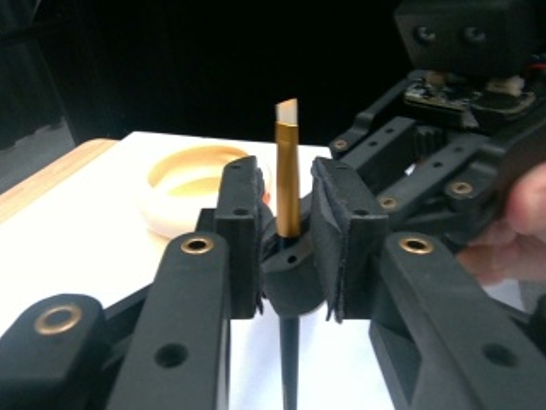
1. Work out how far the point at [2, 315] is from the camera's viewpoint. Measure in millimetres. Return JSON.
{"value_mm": 295}
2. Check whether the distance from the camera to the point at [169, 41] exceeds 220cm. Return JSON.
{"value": false}
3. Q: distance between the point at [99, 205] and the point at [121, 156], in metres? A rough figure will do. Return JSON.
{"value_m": 0.13}
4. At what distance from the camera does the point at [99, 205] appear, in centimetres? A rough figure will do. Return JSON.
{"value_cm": 42}
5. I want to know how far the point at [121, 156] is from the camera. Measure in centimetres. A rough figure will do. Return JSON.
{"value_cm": 52}
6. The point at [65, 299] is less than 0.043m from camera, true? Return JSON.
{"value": false}
